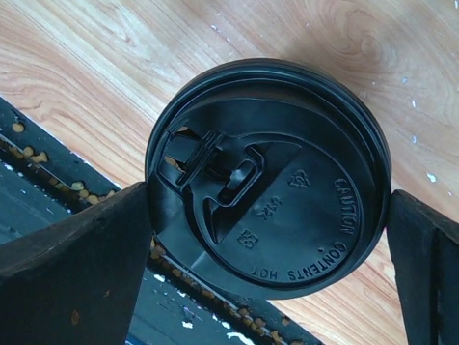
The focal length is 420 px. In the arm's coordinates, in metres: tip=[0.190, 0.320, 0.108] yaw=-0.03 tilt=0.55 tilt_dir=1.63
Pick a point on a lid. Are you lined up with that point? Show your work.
Lid: at (268, 155)
Spot straight below the gripper: (269, 193)
Error right in the picture ≈ 0.001 m
Error up in the picture ≈ 0.019 m
Picture right, in the arm's axes = (cos(yaw), sin(yaw)) = (cos(-0.03), sin(-0.03)) = (1.000, -0.030)
Picture up, in the arm's axes = (-sin(yaw), cos(yaw)) = (0.030, 1.000)
Move = error right × picture right + error up × picture up = 0.001 × (1.000, -0.030) + 0.019 × (0.030, 1.000) = (0.002, 0.019) m
Goal = tip + move = (0.190, 0.320) + (0.002, 0.019) = (0.192, 0.339) m
Length of the move = √(0.002² + 0.019²) = 0.019 m
Lined up (within 0.02 m)? 0.019 < 0.02, so yes
